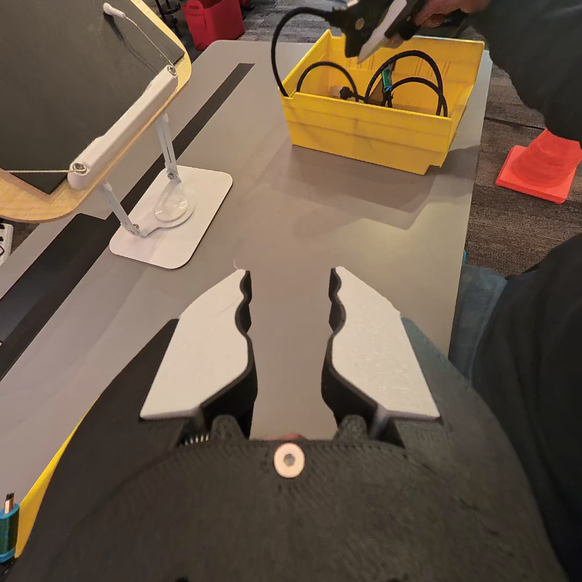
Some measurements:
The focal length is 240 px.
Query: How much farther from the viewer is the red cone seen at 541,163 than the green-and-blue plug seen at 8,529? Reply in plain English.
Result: That's about 92.7 centimetres.
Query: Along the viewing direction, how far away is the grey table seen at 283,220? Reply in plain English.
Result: Its depth is about 42.6 centimetres.
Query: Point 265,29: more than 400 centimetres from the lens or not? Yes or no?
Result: no
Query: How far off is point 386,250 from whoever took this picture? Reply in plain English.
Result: 37.9 centimetres from the camera.
